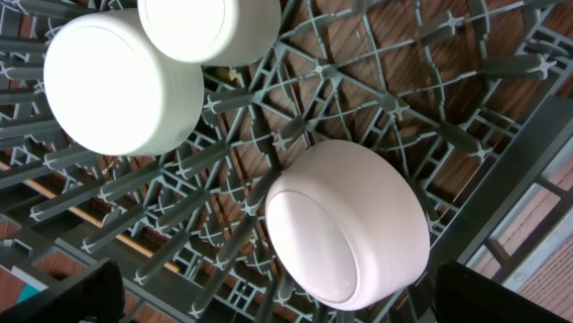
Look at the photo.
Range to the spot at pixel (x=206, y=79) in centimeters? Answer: about 28.9 centimeters
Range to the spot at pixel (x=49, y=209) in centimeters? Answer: about 27.7 centimeters
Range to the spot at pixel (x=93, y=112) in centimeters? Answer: about 22.7 centimeters
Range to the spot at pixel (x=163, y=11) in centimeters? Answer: about 16.9 centimeters
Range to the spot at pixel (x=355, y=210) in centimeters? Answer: about 18.6 centimeters
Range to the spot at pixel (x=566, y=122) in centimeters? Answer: about 20.5 centimeters
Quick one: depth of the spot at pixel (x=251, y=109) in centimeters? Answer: about 28.8 centimeters
